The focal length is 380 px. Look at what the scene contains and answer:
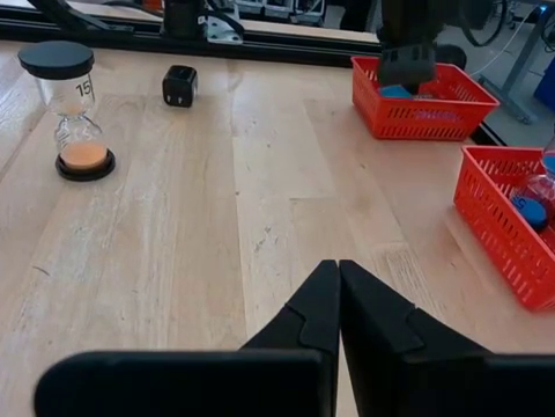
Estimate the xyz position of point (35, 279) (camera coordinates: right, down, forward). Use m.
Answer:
(-0.156, 0.046, 0.250)

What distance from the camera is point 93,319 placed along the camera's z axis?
0.233m

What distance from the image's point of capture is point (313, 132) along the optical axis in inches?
16.74

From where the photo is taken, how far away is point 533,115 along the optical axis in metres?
2.530

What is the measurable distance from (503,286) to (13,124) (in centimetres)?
46.5

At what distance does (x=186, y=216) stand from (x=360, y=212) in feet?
0.489

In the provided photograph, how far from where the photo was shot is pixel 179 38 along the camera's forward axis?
0.533 metres

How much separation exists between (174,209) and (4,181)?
0.139m

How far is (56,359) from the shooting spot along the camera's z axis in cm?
21.3

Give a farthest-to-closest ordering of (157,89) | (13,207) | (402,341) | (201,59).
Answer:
(201,59), (157,89), (13,207), (402,341)

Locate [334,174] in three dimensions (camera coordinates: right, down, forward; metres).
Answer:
(0.058, -0.034, 0.371)

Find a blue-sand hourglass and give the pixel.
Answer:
[552,174]

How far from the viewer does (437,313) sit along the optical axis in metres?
0.260

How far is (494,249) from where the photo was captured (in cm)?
29.7

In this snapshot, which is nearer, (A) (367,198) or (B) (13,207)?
(B) (13,207)

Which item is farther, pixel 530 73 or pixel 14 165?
pixel 530 73

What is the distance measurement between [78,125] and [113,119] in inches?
3.76

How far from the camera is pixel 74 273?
25.6 centimetres
